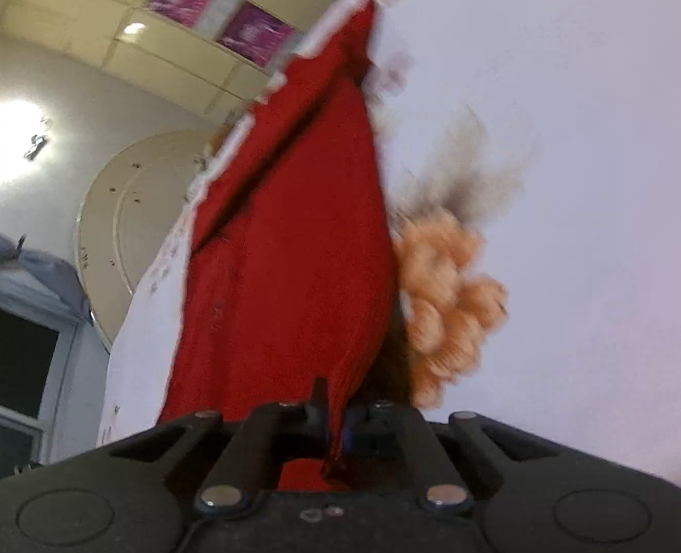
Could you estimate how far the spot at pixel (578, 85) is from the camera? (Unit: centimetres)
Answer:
12.8 centimetres
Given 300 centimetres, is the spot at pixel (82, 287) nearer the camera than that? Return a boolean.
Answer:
true
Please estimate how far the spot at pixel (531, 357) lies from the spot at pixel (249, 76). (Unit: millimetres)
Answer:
2928 millimetres
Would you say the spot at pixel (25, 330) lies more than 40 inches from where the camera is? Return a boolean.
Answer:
true
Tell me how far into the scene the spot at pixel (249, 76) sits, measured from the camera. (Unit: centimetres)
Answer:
251.2 centimetres
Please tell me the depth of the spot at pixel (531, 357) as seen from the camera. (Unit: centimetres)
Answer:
11.4 centimetres
